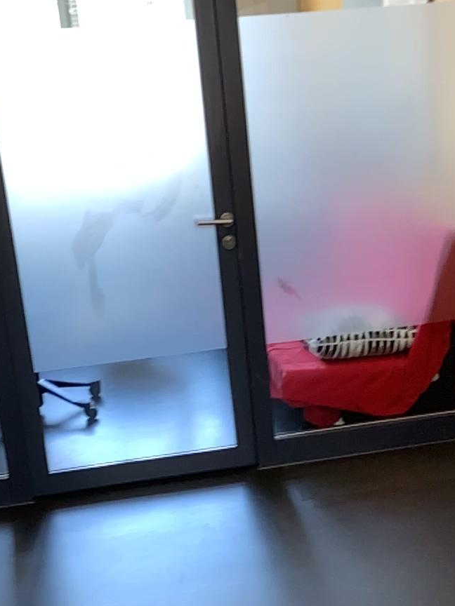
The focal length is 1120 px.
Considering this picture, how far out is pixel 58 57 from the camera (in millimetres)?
4141

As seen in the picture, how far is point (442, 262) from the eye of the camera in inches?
177

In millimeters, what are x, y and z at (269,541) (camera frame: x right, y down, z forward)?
(141, 818, 3792)

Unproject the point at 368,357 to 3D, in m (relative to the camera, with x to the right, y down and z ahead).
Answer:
(0.58, 0.22, 4.58)

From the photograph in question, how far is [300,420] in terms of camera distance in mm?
4608

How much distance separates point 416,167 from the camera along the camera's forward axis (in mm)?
4416

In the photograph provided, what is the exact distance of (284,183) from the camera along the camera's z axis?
14.3 ft

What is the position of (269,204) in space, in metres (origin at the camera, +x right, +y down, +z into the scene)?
(0.16, -0.38, 4.36)

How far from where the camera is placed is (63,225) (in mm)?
4263

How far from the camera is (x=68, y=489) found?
14.3ft

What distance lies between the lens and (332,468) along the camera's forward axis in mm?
4395

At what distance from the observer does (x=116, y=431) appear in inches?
179
